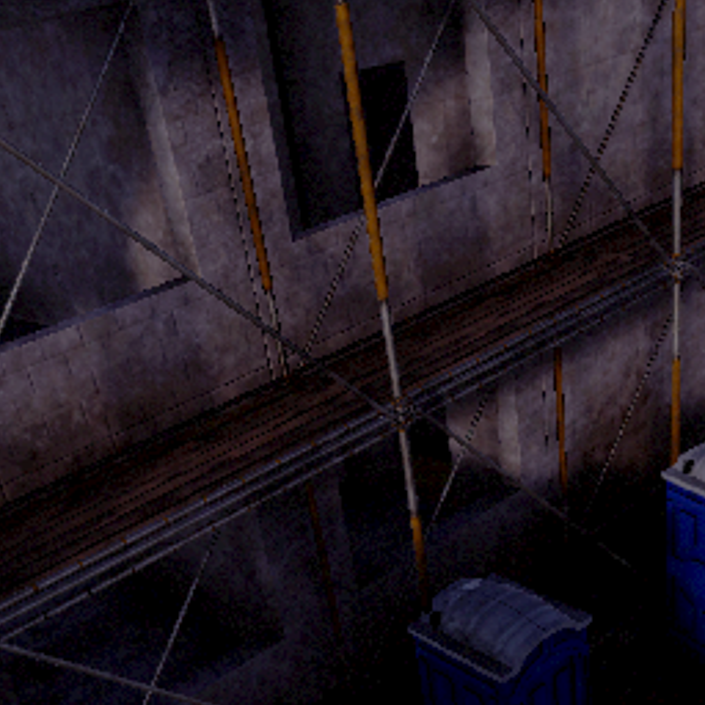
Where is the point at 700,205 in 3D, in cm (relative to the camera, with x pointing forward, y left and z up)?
(1205, -410, 161)

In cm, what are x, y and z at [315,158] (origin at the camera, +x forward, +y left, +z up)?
(1329, 64, 260)

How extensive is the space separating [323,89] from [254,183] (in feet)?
15.6

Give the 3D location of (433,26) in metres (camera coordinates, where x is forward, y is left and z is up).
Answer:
(11.15, -0.79, 3.52)

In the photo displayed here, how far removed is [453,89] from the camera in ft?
36.8

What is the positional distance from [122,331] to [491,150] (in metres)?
4.91

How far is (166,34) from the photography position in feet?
25.1

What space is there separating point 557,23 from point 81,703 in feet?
31.5

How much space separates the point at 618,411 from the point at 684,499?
10.1 feet

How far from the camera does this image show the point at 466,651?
7.59 meters

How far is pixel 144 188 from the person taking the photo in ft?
29.8

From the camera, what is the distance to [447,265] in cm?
1024

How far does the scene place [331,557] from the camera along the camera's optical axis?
9608 millimetres

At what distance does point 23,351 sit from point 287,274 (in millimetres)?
2765

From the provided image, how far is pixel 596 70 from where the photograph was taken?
452 inches

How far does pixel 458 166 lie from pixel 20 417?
6.49 metres

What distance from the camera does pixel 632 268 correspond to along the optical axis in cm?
997

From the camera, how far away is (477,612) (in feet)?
25.5
